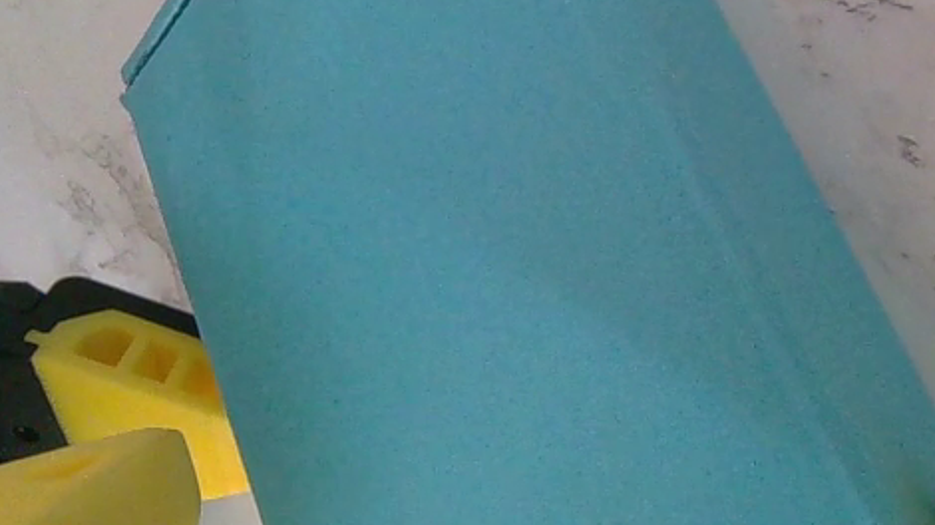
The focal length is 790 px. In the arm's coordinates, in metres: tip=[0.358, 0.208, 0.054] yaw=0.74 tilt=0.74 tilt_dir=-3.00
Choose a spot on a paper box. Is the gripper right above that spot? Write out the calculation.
Paper box: pixel (526, 285)
Where the gripper would land: (619, 446)
Error right in the image ≈ -0.016 m
Error up in the image ≈ 0.018 m
Image right, in the arm's axes = (cos(yaw), sin(yaw)) = (cos(0.74), sin(0.74)) = (0.738, 0.674)
Image up, in the arm's axes = (-sin(yaw), cos(yaw)) = (-0.674, 0.738)
Move = error right * image right + error up * image up = -0.016 * (0.738, 0.674) + 0.018 * (-0.674, 0.738) = (-0.024, 0.002) m
Goal = tip + move = (0.358, 0.208) + (-0.024, 0.002) = (0.334, 0.210) m
Distance to move = sqrt((-0.024)^2 + 0.002^2) = 0.024 m
Lined up (within 0.02 m)? 0.024 >= 0.02, so no
